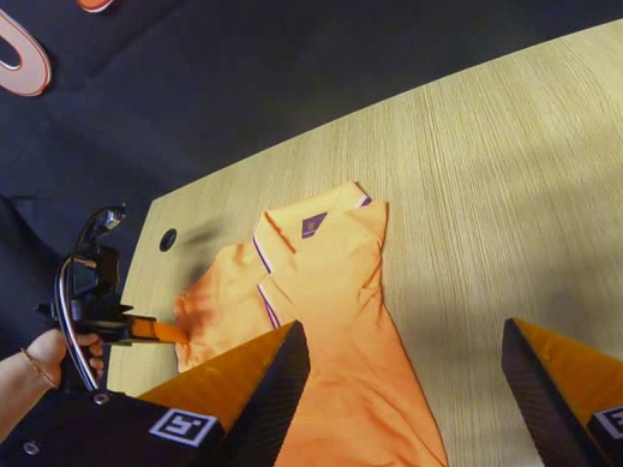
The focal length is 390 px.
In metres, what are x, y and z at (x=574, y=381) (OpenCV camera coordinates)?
(0.073, 0.055, 0.088)

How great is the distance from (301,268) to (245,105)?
309 millimetres

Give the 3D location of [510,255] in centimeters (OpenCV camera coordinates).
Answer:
(18.7, 2.9, 33.3)

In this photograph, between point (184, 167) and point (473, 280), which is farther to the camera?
point (184, 167)

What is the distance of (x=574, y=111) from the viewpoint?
1.154 feet

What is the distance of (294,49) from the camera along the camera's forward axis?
465 millimetres

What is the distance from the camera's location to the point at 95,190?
31.44 inches

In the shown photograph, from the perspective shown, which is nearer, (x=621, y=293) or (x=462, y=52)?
(x=621, y=293)

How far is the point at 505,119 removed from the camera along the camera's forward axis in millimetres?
409

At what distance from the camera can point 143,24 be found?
1.360ft

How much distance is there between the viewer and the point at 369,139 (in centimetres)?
54.2

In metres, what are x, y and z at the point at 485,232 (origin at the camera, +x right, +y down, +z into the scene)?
(0.174, 0.003, 0.361)

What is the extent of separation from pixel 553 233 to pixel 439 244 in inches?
4.72

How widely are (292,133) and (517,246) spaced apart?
1.470 feet

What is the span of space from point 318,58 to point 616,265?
46.3 centimetres

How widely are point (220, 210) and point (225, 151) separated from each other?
0.422 feet

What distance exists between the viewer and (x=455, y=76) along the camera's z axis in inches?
19.56

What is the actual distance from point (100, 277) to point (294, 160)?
0.37 m

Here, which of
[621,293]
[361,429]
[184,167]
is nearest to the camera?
[621,293]

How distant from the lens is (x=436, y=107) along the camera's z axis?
1.612 ft

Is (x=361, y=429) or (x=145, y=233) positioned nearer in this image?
(x=361, y=429)

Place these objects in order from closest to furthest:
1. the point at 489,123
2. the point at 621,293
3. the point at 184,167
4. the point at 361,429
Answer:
the point at 621,293, the point at 361,429, the point at 489,123, the point at 184,167

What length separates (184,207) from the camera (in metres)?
0.78
